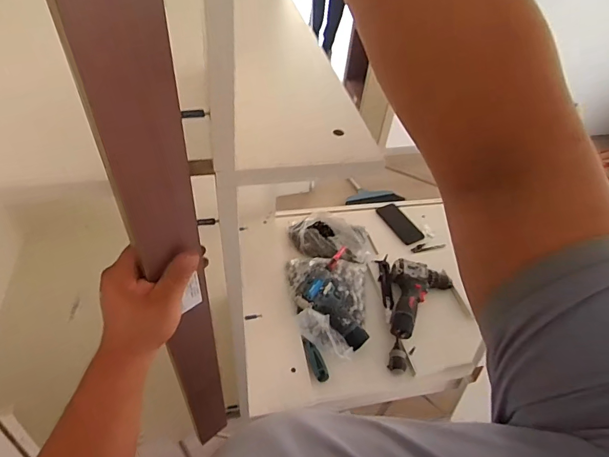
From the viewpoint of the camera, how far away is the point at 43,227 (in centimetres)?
100.1

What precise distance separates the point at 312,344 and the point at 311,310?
0.085 metres

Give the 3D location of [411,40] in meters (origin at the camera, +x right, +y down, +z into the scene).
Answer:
(0.064, -0.112, 0.236)

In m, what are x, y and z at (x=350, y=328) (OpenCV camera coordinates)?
(0.109, 0.240, 0.946)

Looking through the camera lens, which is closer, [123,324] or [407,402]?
[123,324]

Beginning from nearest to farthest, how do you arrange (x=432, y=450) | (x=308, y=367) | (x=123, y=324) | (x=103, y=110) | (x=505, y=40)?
(x=505, y=40) < (x=103, y=110) < (x=432, y=450) < (x=123, y=324) < (x=308, y=367)

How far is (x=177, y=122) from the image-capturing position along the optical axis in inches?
11.72

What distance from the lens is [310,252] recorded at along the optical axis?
1105mm

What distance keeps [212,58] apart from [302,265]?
801 mm

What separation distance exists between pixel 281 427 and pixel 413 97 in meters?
0.387

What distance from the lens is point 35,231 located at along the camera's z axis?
98.7cm

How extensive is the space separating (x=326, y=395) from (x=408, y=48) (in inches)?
31.96

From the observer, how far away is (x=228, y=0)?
9.65 inches

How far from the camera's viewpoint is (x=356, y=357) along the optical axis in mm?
938

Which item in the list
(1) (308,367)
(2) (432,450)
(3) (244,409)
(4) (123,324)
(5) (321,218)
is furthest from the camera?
(5) (321,218)

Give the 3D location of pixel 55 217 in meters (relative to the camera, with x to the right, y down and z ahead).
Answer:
(-0.645, -0.027, 1.020)

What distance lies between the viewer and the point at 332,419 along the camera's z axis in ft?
1.383

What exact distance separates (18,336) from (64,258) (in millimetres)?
212

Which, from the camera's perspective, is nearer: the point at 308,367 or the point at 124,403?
the point at 124,403

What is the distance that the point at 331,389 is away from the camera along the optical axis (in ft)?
2.939

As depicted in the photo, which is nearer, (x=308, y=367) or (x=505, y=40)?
(x=505, y=40)

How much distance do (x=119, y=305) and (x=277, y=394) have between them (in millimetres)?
596

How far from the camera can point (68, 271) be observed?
1.058 m
